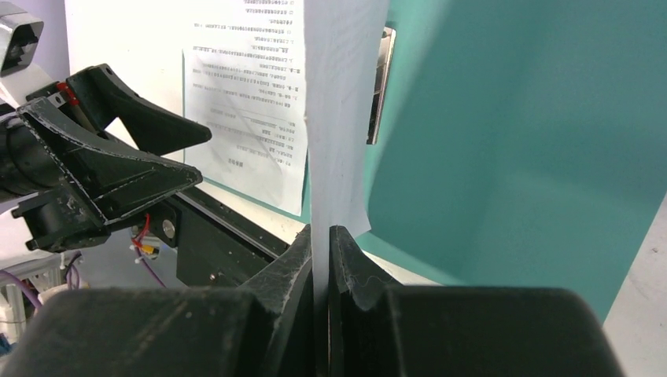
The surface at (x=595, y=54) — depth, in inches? 8.4 inches
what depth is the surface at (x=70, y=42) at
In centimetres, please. 59.3 centimetres
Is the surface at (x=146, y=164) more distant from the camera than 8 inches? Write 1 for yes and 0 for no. 1
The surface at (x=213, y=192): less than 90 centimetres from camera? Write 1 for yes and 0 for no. 1
